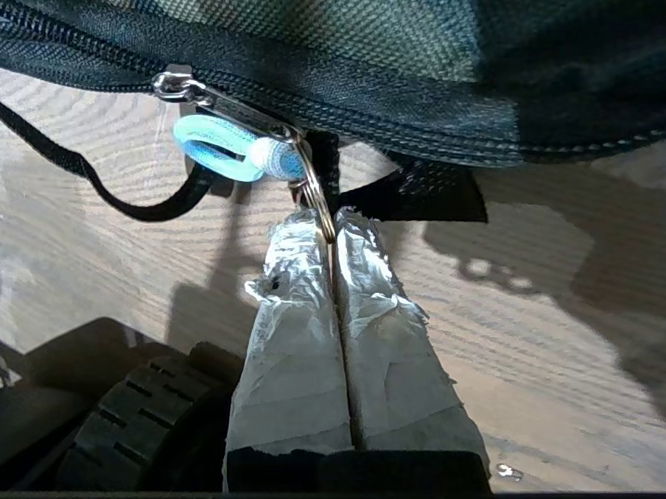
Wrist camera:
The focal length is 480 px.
* **sensor-to-pixel (663, 173) distance:** 216 mm
* **pixel (575, 464) range from camera:** 293 mm
* **distance from camera to pixel (591, 361):** 263 mm
* **pixel (550, 185) range from camera:** 233 mm
* **pixel (1, 234) behind pixel (477, 309) (depth):** 147 mm
* **depth at pixel (39, 282):** 430 mm
